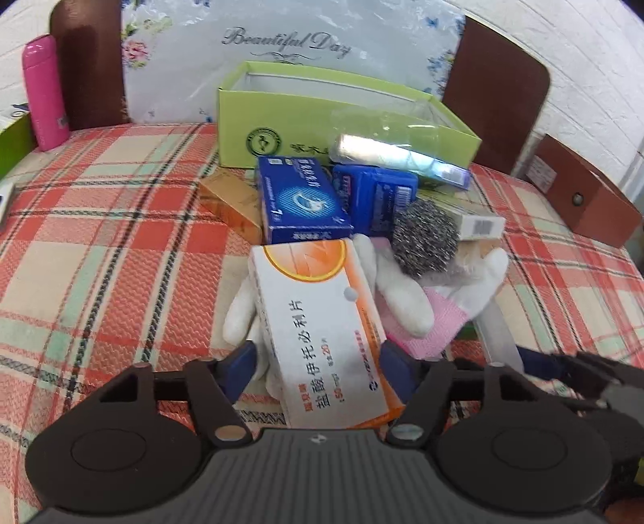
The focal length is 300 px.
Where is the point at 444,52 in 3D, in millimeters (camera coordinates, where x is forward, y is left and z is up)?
(318, -184, 320)

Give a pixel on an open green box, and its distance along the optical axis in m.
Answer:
(281, 121), 0.256 m

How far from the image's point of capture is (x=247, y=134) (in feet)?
0.87

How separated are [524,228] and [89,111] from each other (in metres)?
0.70

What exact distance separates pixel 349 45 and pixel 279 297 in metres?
0.36

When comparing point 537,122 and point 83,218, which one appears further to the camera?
point 537,122

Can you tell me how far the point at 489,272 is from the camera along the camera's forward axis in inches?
7.95

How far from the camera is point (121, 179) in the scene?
0.26m

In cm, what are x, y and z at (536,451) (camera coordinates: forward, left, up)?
(4.2, -4.7, -3.8)

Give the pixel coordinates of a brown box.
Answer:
(583,193)

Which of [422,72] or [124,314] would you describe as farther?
[422,72]

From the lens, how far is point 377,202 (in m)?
0.22

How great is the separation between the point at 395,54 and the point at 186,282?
0.39 metres

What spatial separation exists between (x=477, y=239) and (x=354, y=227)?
10.3 cm

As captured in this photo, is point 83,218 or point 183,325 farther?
point 83,218

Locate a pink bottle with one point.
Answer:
(44, 92)

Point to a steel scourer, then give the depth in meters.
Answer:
(425,237), 0.187 meters

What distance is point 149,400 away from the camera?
0.07 meters

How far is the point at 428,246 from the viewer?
0.19 m

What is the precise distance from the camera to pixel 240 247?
231mm

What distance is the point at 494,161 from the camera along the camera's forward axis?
1.499ft
